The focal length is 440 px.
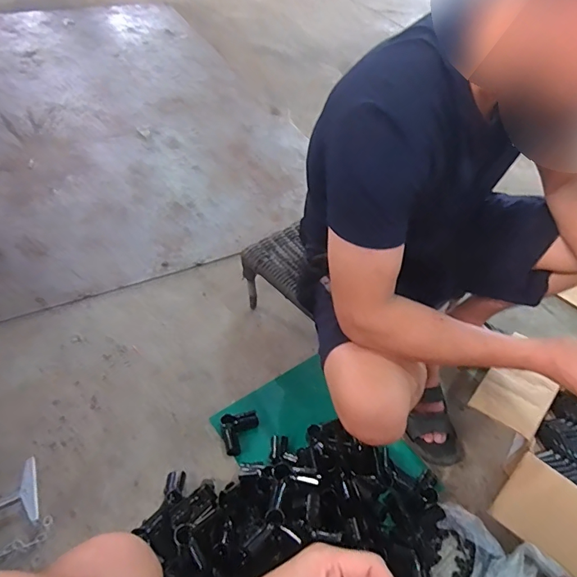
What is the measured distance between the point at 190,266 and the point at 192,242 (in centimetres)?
9.8

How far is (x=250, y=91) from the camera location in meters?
2.041

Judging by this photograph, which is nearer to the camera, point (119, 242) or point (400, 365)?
point (400, 365)

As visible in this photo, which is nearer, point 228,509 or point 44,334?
point 228,509

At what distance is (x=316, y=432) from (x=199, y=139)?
1218 mm

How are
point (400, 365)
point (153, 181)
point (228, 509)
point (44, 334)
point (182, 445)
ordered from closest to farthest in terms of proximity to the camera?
point (400, 365)
point (228, 509)
point (182, 445)
point (44, 334)
point (153, 181)

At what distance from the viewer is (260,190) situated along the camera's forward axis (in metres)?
1.512

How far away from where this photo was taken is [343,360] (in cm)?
67.5

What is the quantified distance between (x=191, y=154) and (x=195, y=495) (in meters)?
1.234

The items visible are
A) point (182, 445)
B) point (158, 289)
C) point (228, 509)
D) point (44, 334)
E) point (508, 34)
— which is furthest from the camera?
point (158, 289)

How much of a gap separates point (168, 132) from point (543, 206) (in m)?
1.403

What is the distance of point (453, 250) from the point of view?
0.901 metres

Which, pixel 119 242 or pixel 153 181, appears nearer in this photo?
pixel 119 242

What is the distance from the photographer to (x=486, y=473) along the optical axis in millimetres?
895

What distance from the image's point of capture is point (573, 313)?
3.949ft

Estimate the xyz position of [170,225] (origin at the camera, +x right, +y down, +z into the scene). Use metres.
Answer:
(-0.361, -0.195, 1.364)

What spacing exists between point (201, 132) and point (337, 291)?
128.9 cm

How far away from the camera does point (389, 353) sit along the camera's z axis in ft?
2.110

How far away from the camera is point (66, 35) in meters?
2.341

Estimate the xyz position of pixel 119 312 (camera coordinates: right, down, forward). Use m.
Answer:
(-0.430, 0.061, 1.138)

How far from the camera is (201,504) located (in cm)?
77.0

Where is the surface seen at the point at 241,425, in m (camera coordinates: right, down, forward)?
(-0.099, 0.291, 0.935)

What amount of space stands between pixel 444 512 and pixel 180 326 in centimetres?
73.2
